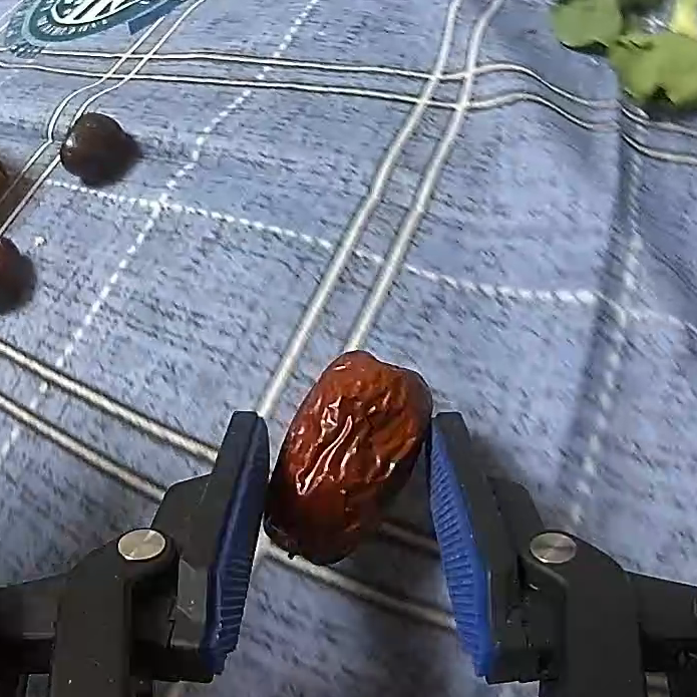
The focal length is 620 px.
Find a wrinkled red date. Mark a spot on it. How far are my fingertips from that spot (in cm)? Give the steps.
Where the fingertips would meet: at (344, 440), depth ≈ 12.9 cm
Wrinkled red date: at (347, 454), depth ≈ 10.9 cm
Forward = object depth − fingertip depth = 10.9 − 12.9 = -2.0 cm
Right of the fingertips ≈ 0.0 cm
Down from the fingertips ≈ -0.3 cm
Distance = √(forward² + right² + down²) = √((-2.0)² + 0.0² + (-0.3)²) = 2.0 cm
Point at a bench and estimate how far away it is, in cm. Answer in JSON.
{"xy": [546, 224], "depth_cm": 16.9}
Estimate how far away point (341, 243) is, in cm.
18.2
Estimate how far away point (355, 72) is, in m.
0.230
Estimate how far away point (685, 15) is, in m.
0.212
